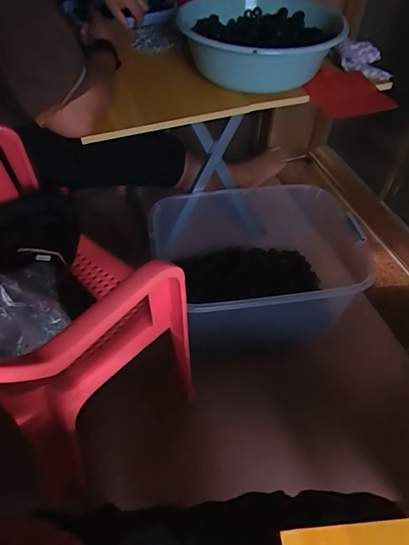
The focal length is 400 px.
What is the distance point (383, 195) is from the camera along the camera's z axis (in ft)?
3.91

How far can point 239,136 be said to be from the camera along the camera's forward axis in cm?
130.8

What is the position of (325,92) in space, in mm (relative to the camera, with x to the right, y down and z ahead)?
(237, -352, 776)

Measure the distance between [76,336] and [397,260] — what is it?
1.05 meters

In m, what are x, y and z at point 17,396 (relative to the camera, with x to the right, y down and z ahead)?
(-0.266, 0.177, 0.563)

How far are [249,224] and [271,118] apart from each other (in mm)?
455

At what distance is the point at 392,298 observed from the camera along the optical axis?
1130mm

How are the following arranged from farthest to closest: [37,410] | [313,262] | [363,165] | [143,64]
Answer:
[363,165], [313,262], [143,64], [37,410]

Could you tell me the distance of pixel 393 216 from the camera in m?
1.20

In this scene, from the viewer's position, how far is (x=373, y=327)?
1.00 m

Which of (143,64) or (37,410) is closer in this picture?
(37,410)

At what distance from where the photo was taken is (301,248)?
112.5cm

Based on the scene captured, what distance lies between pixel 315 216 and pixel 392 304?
0.35 m

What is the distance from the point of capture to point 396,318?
115.0cm

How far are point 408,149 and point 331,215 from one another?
290mm

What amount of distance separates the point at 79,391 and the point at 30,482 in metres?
0.18

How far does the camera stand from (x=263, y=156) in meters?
1.34

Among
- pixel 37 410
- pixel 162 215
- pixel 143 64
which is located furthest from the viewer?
pixel 162 215

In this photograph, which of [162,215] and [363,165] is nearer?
[162,215]

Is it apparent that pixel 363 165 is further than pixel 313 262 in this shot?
Yes

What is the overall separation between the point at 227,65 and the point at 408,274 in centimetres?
84.7

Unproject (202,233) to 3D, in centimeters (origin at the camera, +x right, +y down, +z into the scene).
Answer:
(-0.6, -10.7, 107.9)

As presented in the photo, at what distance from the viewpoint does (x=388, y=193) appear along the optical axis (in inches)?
46.45
